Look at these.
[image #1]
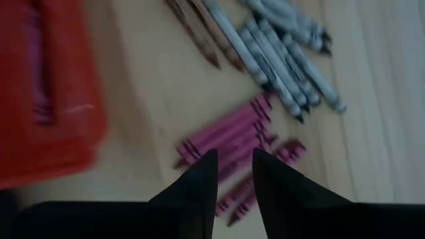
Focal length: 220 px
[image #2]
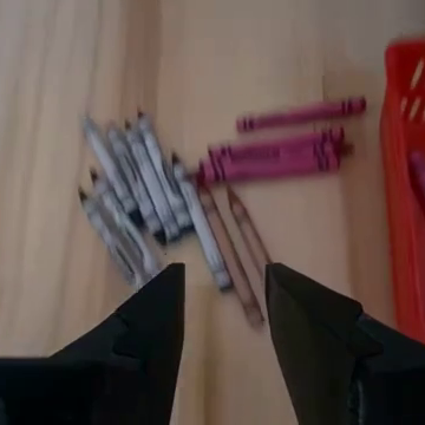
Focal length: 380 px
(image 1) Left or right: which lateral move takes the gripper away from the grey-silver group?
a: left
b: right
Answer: a
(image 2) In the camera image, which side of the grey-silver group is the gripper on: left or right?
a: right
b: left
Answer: a
